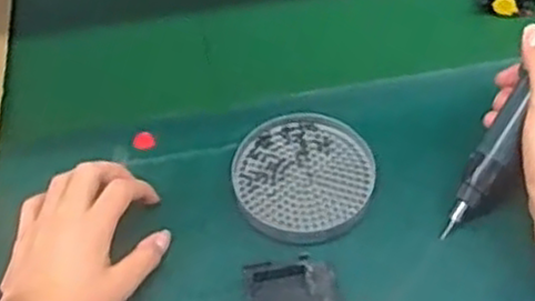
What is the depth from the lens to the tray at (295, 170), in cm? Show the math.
Edge pixels: (230, 178), (376, 178)
Physical span parallel to the image plane ≈ 12.1 cm
Span in pixels = 376 - 230 = 146 px
Focal length ≈ 760 px
Depth = focal length · physical span / span in pixels = 760 · 12.1 / 146 = 63.0 cm
